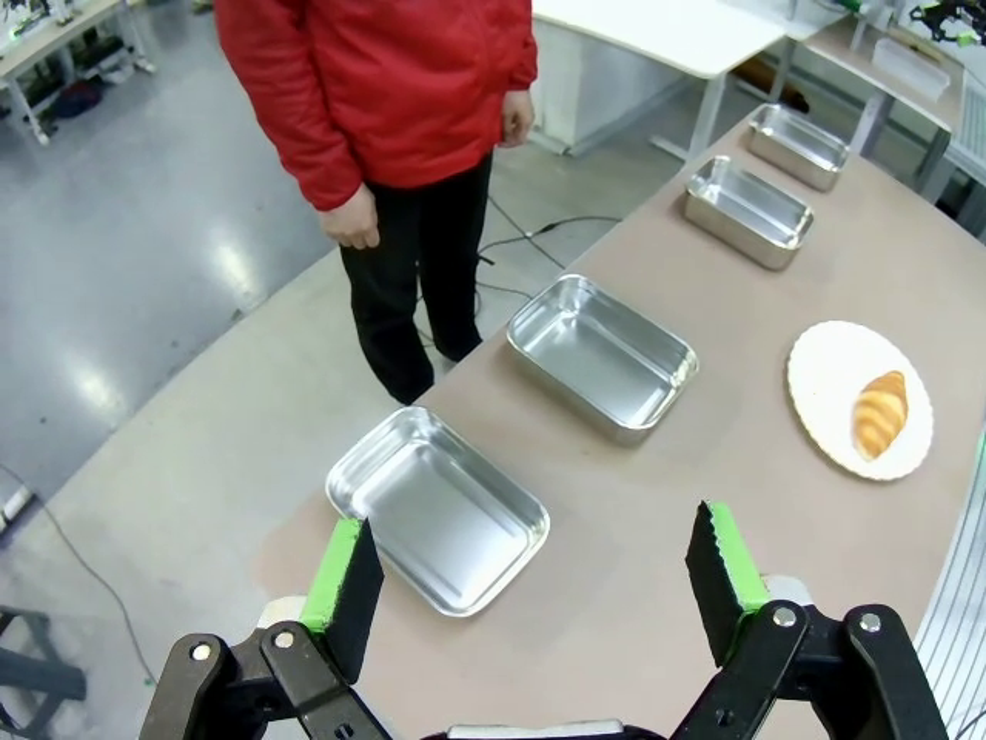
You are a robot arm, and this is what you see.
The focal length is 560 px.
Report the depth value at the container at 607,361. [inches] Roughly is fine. 24 in.
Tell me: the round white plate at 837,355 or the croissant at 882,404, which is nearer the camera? The croissant.
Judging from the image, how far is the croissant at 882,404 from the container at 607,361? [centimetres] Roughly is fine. 33 cm.
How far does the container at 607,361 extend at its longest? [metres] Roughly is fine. 0.19 m.
